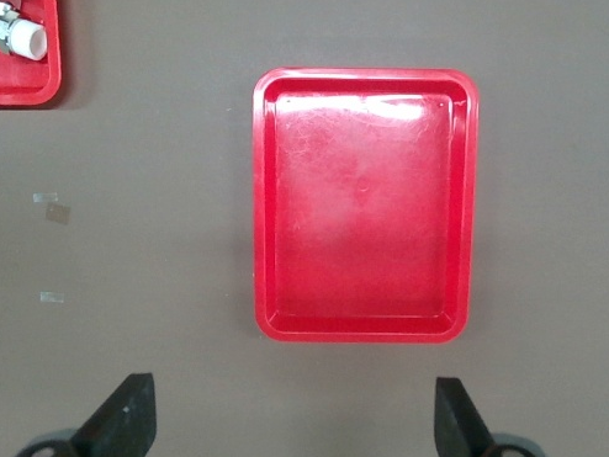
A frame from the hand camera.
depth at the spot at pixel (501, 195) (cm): 59
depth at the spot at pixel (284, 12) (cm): 57
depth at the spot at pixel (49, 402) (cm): 67
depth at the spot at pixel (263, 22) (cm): 57
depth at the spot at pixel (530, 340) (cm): 61
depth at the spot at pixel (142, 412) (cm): 15
